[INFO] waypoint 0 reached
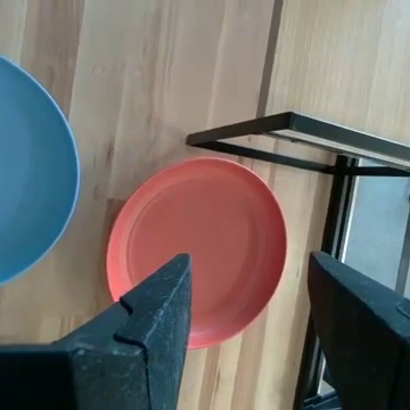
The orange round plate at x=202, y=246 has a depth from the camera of 40.2 cm.
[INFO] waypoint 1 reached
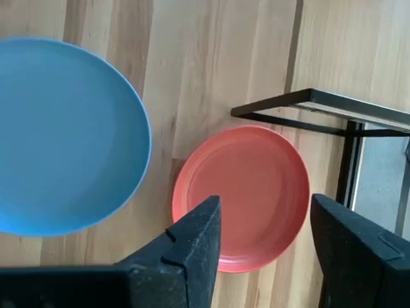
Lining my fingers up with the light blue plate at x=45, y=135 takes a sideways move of 22.6 cm left.
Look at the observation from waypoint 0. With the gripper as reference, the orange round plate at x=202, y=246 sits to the left.
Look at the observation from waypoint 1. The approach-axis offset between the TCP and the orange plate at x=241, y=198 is 26.1 cm.
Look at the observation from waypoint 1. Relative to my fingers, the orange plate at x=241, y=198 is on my left.
